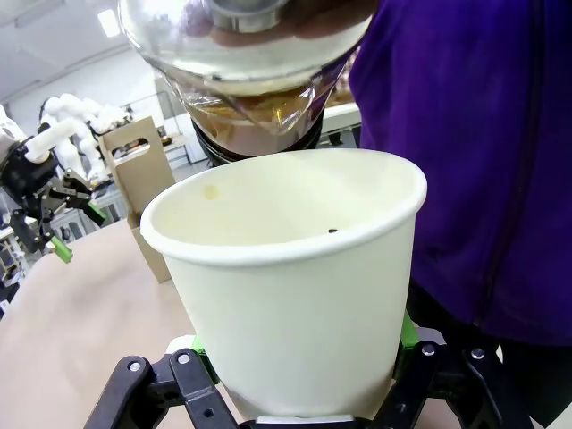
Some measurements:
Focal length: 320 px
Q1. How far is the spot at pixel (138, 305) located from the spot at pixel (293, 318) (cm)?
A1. approximately 40.2 cm

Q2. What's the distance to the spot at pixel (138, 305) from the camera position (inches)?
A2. approximately 15.9 in

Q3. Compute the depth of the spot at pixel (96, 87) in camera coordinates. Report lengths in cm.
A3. approximately 507.6 cm

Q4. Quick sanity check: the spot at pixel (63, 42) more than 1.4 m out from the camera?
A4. yes

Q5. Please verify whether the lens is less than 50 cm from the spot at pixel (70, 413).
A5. yes

